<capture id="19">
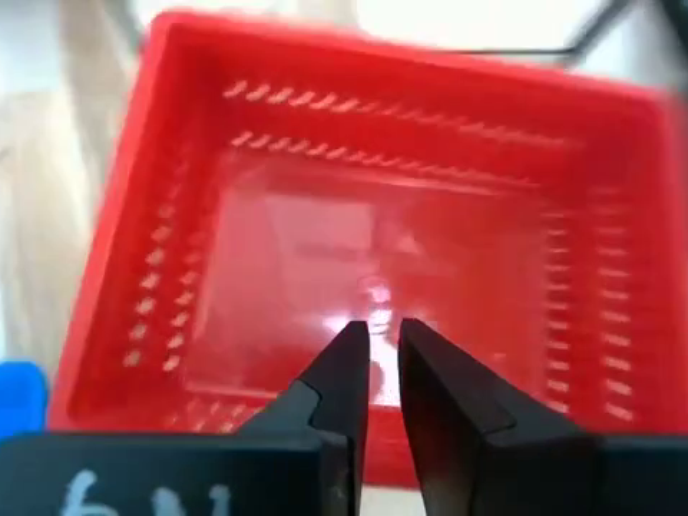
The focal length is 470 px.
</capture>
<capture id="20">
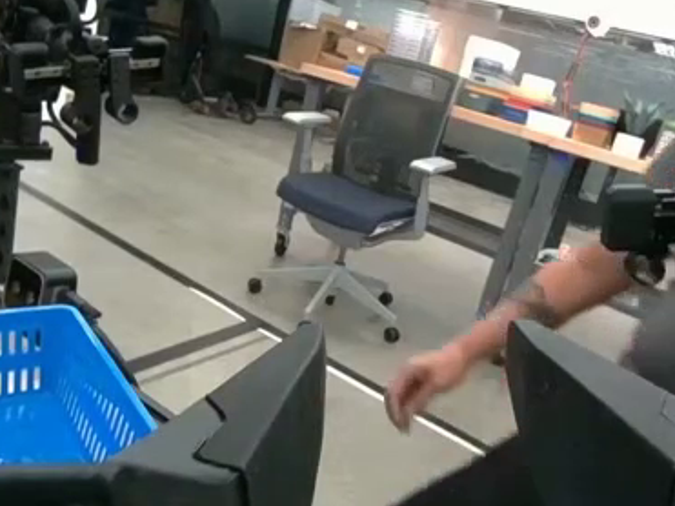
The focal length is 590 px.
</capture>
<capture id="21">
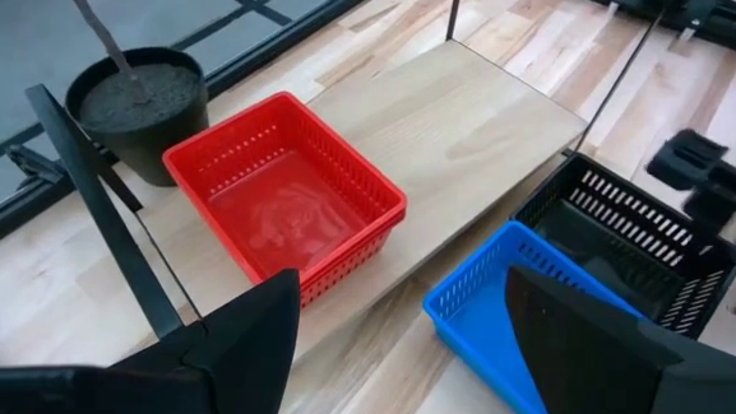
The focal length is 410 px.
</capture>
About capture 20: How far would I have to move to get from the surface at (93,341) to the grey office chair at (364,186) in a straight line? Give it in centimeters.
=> 242.8 cm
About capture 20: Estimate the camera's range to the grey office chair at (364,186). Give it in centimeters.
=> 274.5 cm
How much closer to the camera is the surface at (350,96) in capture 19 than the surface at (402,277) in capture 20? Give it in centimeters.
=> 346.5 cm
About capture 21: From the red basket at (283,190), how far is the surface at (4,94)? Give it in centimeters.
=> 209.7 cm
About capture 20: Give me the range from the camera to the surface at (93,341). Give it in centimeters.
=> 36.1 cm
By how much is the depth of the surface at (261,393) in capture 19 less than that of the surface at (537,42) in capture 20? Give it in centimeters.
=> 411.9 cm
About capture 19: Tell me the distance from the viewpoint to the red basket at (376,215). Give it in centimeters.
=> 18.2 cm
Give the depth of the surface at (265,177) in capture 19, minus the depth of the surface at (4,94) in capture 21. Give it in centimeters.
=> -157.4 cm
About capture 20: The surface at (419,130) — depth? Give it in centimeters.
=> 262.0 cm
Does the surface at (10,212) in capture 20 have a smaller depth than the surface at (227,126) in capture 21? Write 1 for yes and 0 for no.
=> 0
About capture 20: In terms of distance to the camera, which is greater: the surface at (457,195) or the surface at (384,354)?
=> the surface at (457,195)
